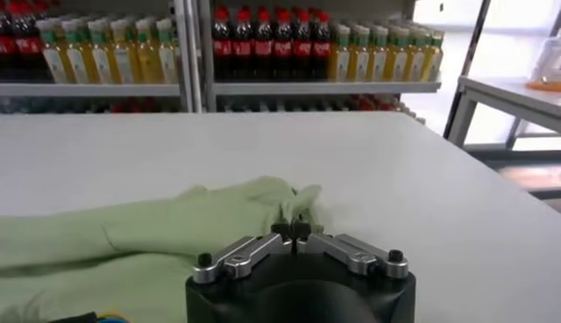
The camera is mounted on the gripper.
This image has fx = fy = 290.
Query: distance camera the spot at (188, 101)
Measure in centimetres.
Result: 94.2 centimetres from the camera.
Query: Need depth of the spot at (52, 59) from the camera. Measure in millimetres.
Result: Somewhere near 949 millimetres.
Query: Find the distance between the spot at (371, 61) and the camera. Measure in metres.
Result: Depth: 1.093 metres.
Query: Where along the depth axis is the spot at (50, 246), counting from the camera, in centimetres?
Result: Somewhere near 24.2 centimetres.
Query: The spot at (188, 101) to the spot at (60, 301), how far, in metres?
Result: 0.815 metres or so.
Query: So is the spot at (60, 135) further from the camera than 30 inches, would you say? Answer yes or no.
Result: No
